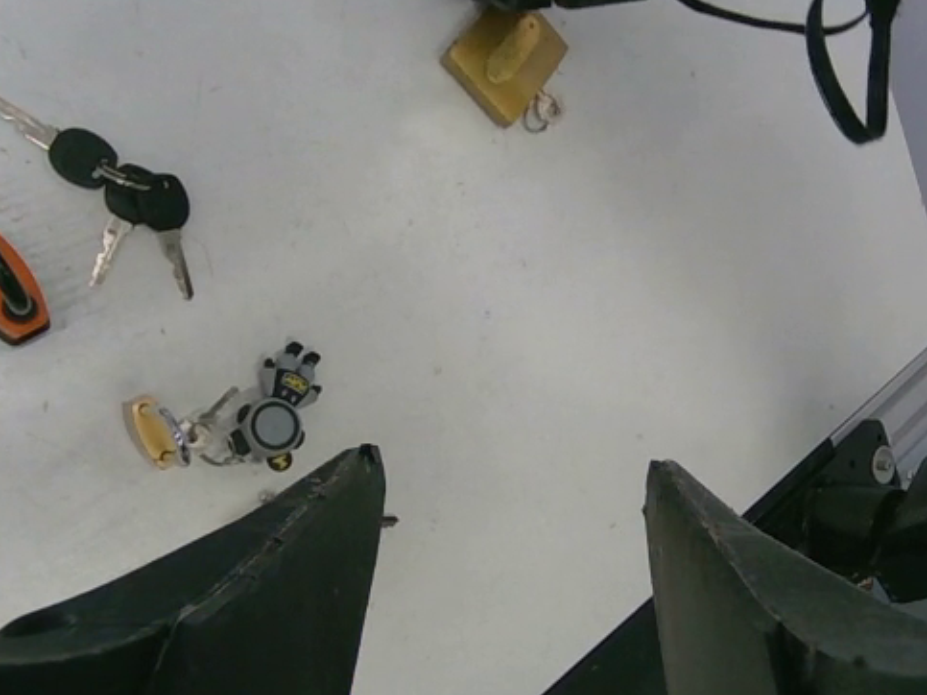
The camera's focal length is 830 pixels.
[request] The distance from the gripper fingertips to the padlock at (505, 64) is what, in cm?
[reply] 34.7
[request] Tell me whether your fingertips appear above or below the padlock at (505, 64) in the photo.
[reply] below
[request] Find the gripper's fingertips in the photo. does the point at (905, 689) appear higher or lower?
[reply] lower
